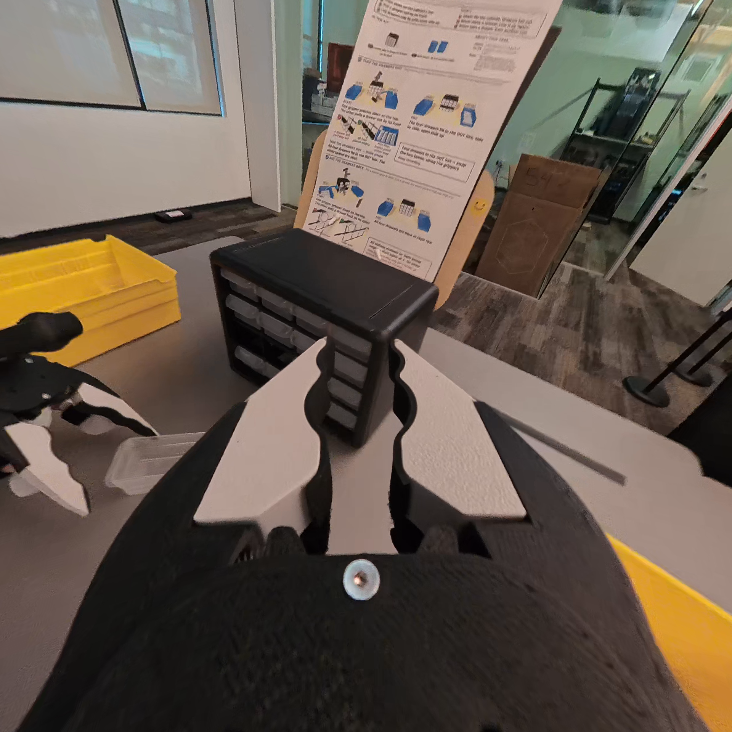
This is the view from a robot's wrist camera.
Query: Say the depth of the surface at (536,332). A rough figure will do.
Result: Its depth is about 7 feet.
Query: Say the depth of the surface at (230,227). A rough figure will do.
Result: Its depth is about 9 feet.
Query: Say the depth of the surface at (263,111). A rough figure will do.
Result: Its depth is about 9 feet.
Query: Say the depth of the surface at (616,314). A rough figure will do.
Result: Its depth is about 9 feet.
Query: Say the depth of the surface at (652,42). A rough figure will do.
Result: Its depth is about 13 feet.
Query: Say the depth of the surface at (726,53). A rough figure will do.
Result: Its depth is about 11 feet.
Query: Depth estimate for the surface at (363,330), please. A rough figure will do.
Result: The surface at (363,330) sits about 1 foot away.
